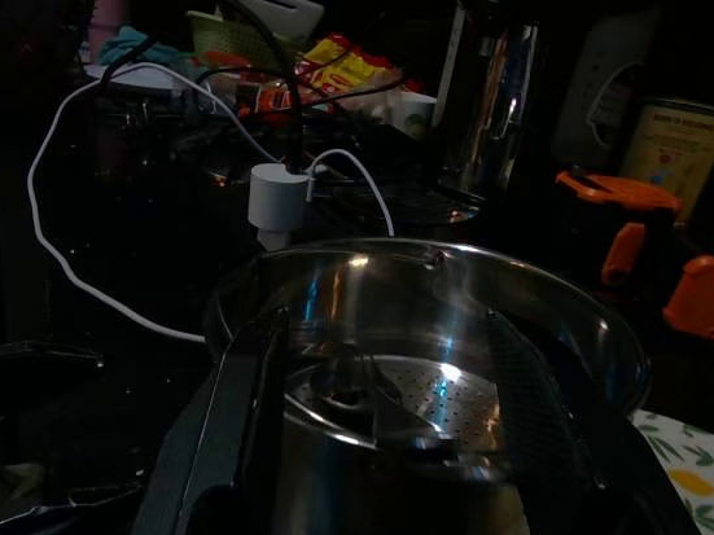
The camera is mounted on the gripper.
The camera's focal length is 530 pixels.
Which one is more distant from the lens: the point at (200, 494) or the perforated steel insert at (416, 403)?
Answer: perforated steel insert at (416, 403)
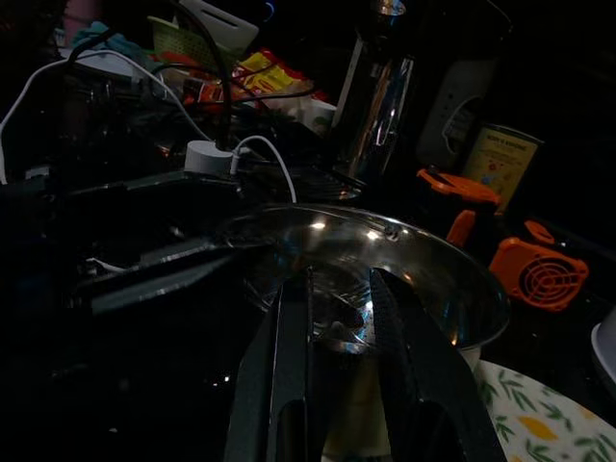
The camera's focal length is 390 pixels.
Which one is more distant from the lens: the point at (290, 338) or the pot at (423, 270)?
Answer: pot at (423, 270)
